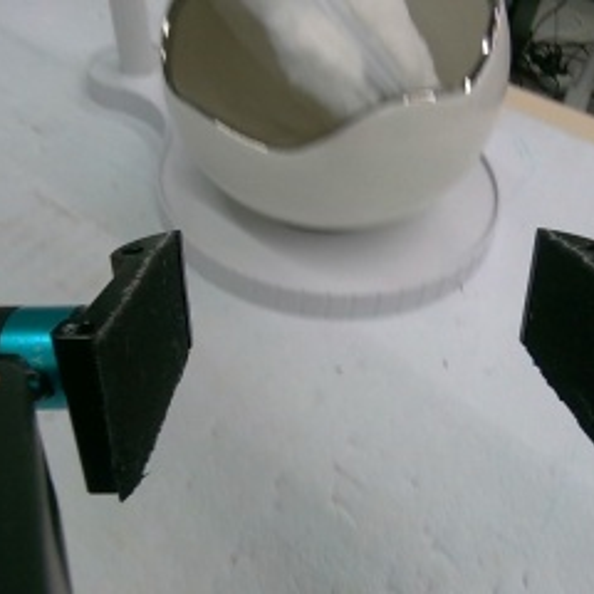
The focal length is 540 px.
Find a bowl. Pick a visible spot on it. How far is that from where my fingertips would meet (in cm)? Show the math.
Where the fingertips would meet: pixel (356, 327), depth ≈ 11.2 cm
Bowl: pixel (335, 172), depth ≈ 17.9 cm
Ahead = object depth - fingertip depth = 17.9 - 11.2 = 6.7 cm
Right of the fingertips ≈ -0.2 cm
Down from the fingertips ≈ -4.8 cm
Total distance = √(ahead² + right² + down²) = √(6.7² + (-0.2)² + (-4.8)²) = 8.2 cm
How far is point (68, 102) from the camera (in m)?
0.310
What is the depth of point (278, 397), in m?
0.195
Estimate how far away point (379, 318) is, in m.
0.223
